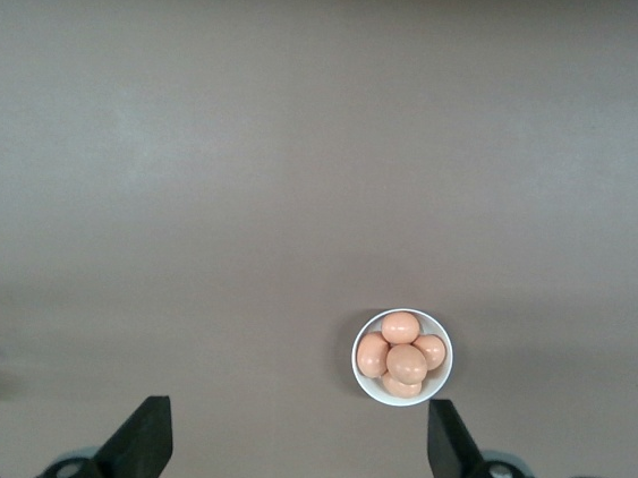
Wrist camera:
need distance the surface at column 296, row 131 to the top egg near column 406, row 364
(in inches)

Straight line: 11.9 in.

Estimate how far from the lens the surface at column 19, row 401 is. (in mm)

The surface at column 19, row 401 sits about 575 mm away.

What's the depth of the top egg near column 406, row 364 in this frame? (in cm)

48.9 cm.

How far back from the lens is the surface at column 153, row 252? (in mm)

It's about 554 mm away.

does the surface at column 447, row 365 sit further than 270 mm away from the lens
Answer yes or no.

Yes

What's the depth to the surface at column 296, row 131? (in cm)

The depth is 53.6 cm.

